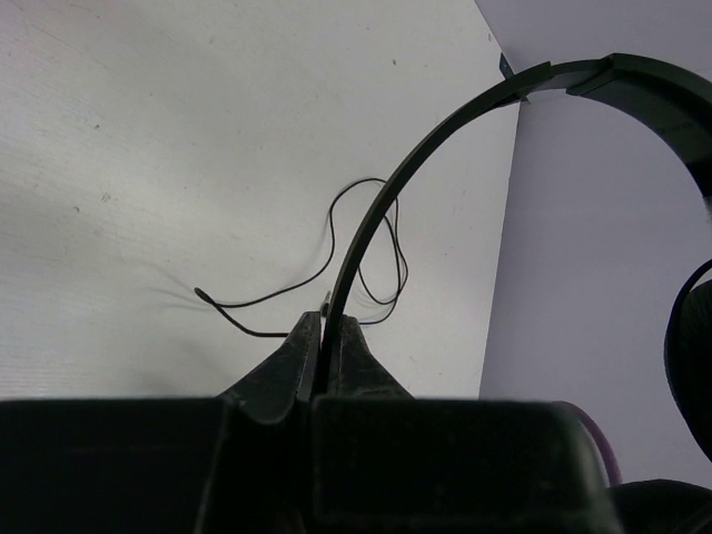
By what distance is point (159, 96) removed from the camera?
31.1 centimetres

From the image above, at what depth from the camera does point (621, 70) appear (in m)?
0.112

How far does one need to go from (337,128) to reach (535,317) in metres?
0.536

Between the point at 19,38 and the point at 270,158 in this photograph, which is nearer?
the point at 19,38

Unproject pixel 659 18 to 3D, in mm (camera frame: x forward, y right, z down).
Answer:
(643, 463, -376)

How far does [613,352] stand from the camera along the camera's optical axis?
699 mm

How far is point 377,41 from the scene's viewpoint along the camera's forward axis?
49.4 centimetres

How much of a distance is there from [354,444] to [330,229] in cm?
42.5

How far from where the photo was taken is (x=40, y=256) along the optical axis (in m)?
0.261

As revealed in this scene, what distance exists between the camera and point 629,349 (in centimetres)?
68.7

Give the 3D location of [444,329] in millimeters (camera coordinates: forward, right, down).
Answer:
(644, 143, 86)

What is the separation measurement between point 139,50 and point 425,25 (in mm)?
403

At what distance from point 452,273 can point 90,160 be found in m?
0.500

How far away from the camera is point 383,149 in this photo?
1.684 feet

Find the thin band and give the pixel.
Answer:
[417,154]

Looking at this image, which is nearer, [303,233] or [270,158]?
[270,158]

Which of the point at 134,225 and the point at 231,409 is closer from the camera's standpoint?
the point at 231,409

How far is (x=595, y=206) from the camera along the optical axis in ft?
2.528
